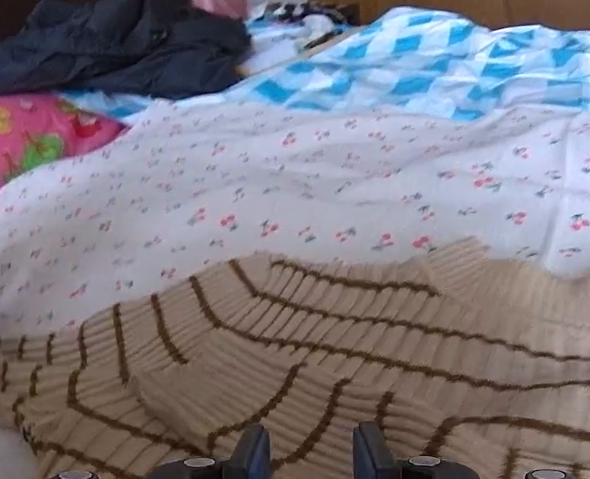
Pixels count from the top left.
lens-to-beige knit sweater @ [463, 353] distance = 25 centimeters
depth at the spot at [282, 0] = 217 centimeters
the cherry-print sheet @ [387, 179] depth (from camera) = 44 centimeters
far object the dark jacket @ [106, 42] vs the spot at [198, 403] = The dark jacket @ [106, 42]
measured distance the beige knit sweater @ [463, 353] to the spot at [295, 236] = 19 centimeters
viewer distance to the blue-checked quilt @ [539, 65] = 72 centimeters
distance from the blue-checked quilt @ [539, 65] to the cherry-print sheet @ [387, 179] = 44 centimeters
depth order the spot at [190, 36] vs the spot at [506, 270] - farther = The spot at [190, 36]
